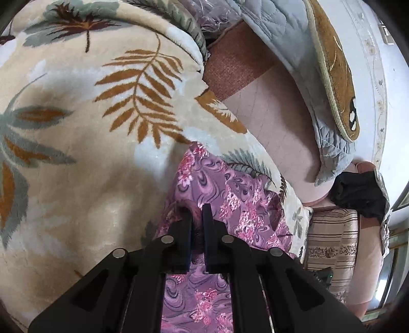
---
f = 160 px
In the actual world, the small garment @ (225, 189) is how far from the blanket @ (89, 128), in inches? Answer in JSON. {"estimate_in": 6.6}
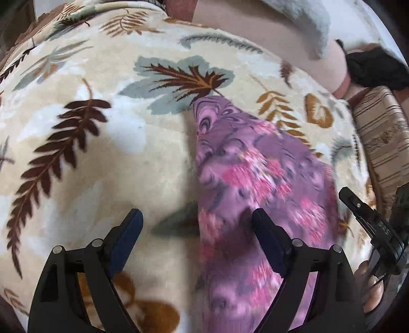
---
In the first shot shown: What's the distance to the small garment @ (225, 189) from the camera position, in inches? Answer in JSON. {"estimate_in": 7.8}
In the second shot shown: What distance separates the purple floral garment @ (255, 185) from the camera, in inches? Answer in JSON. {"estimate_in": 4.4}
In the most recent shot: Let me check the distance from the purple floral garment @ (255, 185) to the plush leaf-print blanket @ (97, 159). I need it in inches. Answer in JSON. {"estimate_in": 5.3}
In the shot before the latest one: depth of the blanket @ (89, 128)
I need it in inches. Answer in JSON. {"estimate_in": 4.5}
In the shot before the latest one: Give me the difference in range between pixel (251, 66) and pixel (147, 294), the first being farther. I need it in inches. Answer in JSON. {"estimate_in": 7.6}
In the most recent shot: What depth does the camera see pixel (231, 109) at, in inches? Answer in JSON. {"estimate_in": 5.1}
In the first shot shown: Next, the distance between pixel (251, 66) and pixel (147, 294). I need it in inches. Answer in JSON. {"estimate_in": 12.8}
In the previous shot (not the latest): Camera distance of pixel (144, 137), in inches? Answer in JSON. {"estimate_in": 6.1}
